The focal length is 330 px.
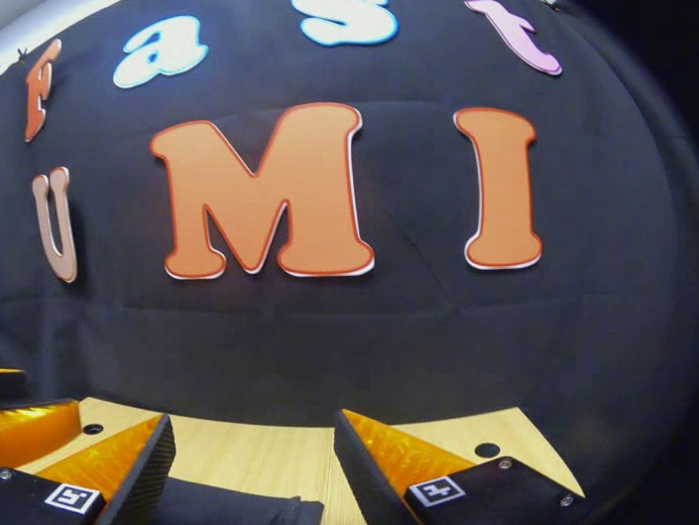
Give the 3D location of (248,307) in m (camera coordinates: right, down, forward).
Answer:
(-0.170, 0.087, 0.515)

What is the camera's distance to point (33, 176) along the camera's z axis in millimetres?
445

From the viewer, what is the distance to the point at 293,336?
53.1cm

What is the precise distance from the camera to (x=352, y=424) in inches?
5.16

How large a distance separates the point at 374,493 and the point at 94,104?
77.6 cm

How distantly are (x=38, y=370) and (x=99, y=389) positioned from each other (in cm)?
26.5

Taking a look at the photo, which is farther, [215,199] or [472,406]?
[472,406]

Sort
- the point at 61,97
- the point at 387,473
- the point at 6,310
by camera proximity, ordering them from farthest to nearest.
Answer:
the point at 6,310 → the point at 61,97 → the point at 387,473

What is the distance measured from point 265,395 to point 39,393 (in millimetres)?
769

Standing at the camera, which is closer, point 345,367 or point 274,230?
point 274,230

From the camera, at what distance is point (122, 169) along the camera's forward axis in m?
0.456

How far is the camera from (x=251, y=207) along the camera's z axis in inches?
18.44

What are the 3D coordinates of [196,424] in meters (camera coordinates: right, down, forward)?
(-0.321, 0.425, 0.575)

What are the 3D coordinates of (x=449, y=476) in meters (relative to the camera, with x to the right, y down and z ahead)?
(0.042, 0.076, 0.080)

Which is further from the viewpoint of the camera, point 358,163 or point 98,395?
point 98,395

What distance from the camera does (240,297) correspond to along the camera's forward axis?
510 mm

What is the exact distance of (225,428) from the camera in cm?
57.5

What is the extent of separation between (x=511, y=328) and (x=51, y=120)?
111.6cm

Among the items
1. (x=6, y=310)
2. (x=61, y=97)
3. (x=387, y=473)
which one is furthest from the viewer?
(x=6, y=310)

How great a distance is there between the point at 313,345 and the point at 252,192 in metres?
0.311

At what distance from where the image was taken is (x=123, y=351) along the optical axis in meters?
0.544

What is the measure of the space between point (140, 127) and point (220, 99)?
0.168 meters

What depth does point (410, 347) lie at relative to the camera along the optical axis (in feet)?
1.780
